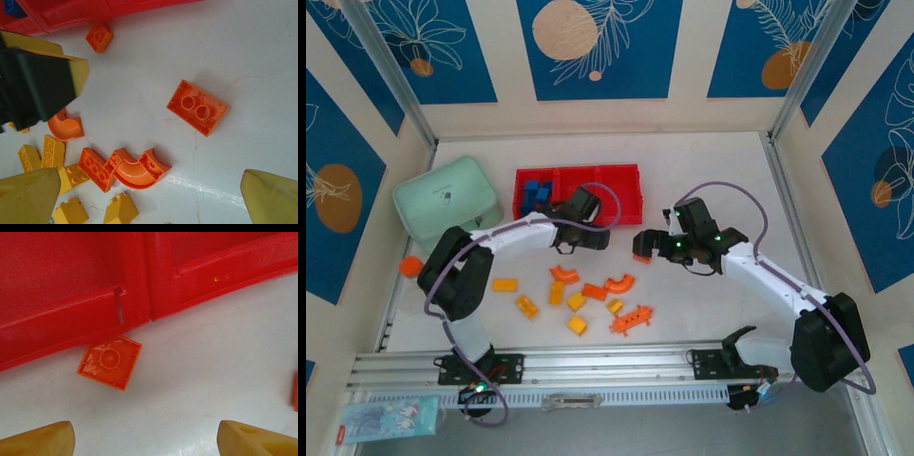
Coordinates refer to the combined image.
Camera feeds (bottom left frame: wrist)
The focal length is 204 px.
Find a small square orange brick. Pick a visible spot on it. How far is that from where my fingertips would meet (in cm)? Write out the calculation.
Where the fingertips would meet: pixel (145, 431), depth ≈ 9.4 cm
Small square orange brick: pixel (110, 361), depth ≈ 12.9 cm
Forward = object depth - fingertip depth = 12.9 - 9.4 = 3.5 cm
Right of the fingertips ≈ -2.2 cm
Down from the fingertips ≈ -3.1 cm
Straight-line distance = √(forward² + right² + down²) = √(3.5² + (-2.2)² + (-3.1)²) = 5.2 cm
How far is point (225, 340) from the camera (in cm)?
15.1
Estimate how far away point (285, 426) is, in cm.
15.8
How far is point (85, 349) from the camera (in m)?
0.124
